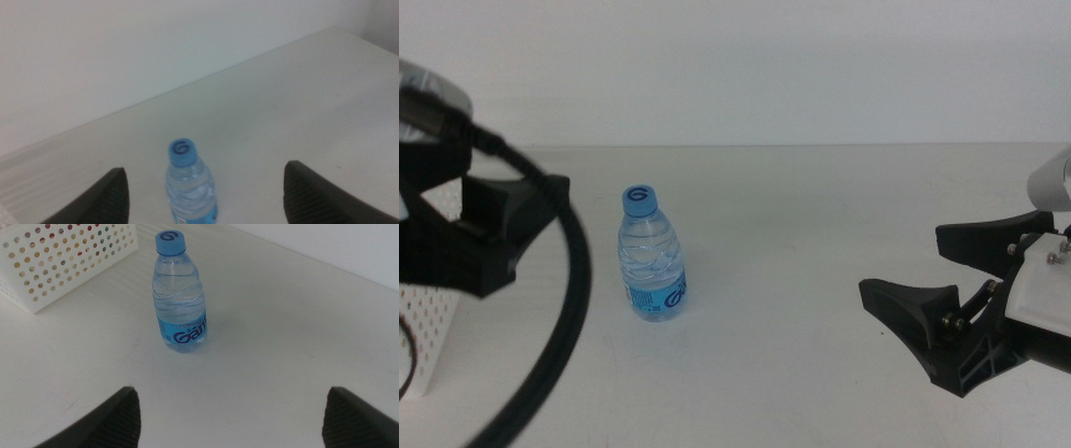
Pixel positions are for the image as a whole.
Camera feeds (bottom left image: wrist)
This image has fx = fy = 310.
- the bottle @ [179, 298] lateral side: left
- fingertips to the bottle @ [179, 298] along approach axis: 245 mm
